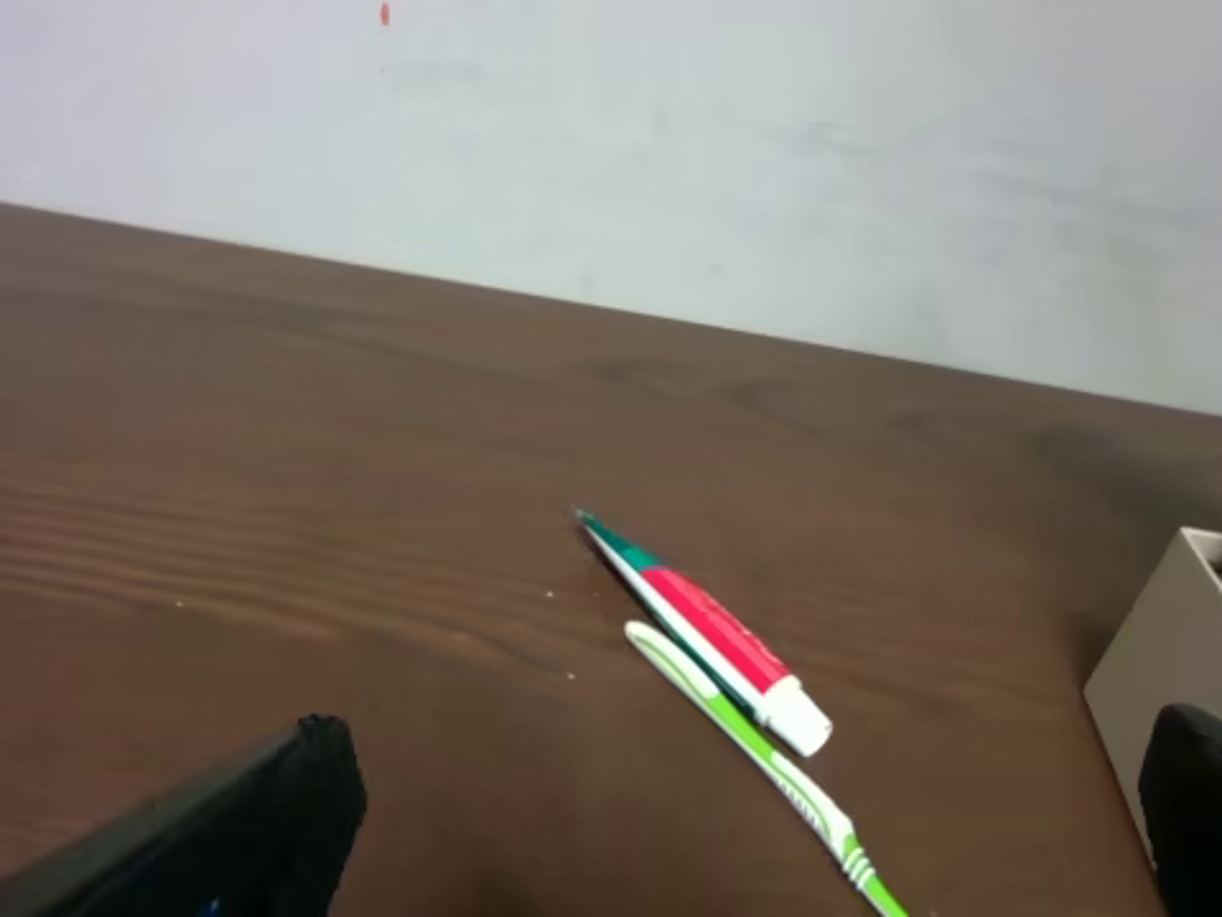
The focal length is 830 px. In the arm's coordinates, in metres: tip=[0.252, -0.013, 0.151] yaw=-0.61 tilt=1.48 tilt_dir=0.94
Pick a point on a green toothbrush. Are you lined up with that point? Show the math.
Green toothbrush: pixel (831, 824)
Where the gripper would land, going straight down: below the image
Gap right in the image ≈ 0.068 m
Gap up in the image ≈ 0.107 m
Image right, in the arm's axes = (cos(yaw), sin(yaw)) = (cos(-0.61), sin(-0.61)) = (0.820, -0.573)
Image up, in the arm's axes = (-sin(yaw), cos(yaw)) = (0.573, 0.820)
Move = gap right × image right + gap up × image up = 0.068 × (0.820, -0.573) + 0.107 × (0.573, 0.820) = (0.117, 0.049) m
Goal = tip + move = (0.252, -0.013) + (0.117, 0.049) = (0.369, 0.036) m
Length of the move = √(0.117² + 0.049²) = 0.127 m
Lined up (within 0.02 m)? 0.127 ≥ 0.02, so no
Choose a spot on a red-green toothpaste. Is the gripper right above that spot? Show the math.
Red-green toothpaste: pixel (711, 635)
Where the gripper would land, going straight down: below the image
Gap right in the image ≈ 0.023 m
Gap up in the image ≈ 0.175 m
Image right, in the arm's axes = (cos(yaw), sin(yaw)) = (cos(-0.61), sin(-0.61)) = (0.820, -0.573)
Image up, in the arm's axes = (-sin(yaw), cos(yaw)) = (0.573, 0.820)
Move = gap right × image right + gap up × image up = 0.023 × (0.820, -0.573) + 0.175 × (0.573, 0.820) = (0.119, 0.130) m
Goal = tip + move = (0.252, -0.013) + (0.119, 0.130) = (0.371, 0.117) m
Length of the move = √(0.119² + 0.130²) = 0.176 m
Lined up (within 0.02 m)? 0.176 ≥ 0.02, so no
